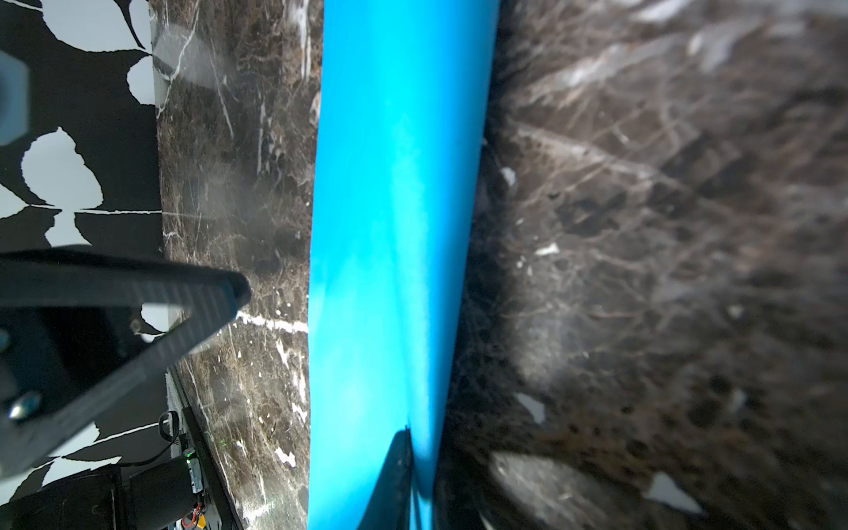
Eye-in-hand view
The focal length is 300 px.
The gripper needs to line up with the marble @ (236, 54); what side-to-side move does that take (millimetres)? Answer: left: 121 millimetres
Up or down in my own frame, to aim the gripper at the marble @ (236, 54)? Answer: up
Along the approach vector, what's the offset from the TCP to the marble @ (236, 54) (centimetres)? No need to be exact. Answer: 17 centimetres
